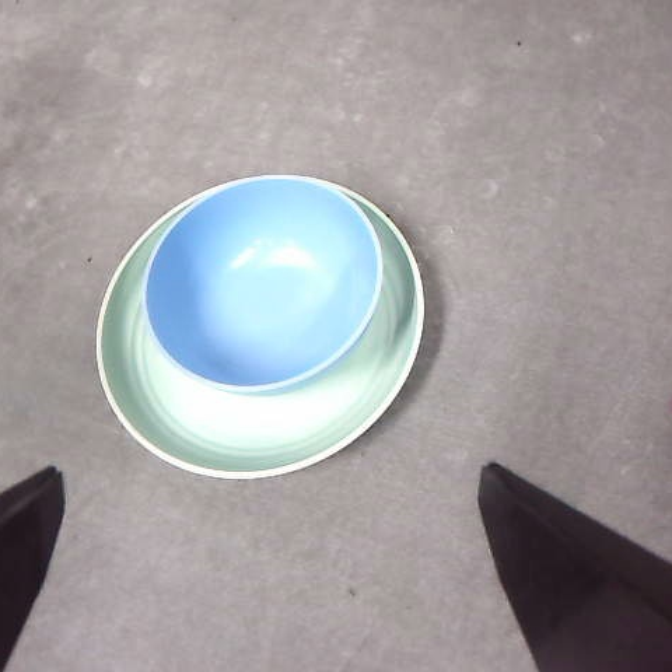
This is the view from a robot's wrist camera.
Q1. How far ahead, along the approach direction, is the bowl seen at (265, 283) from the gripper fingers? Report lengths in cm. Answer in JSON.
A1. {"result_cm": 29.1}

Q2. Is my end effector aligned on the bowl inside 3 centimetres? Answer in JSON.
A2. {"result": false}

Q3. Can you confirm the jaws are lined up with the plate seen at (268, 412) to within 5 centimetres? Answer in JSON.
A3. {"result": false}

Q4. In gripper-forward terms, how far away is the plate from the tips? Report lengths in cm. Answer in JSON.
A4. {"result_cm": 22.5}

